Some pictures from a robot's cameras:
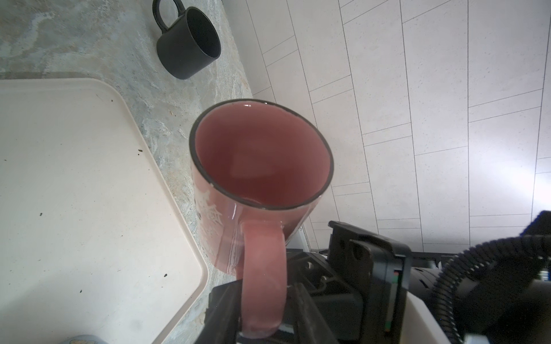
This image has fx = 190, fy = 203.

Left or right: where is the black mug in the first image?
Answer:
Left
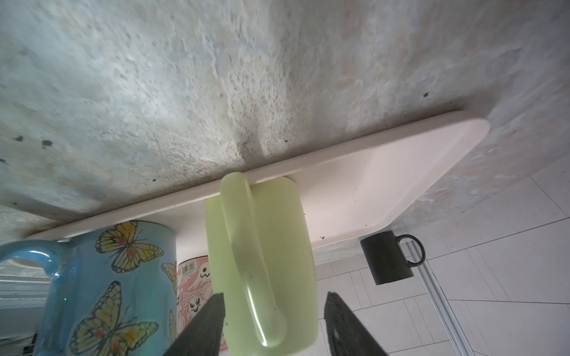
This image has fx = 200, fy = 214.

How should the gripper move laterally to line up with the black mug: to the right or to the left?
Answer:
Right
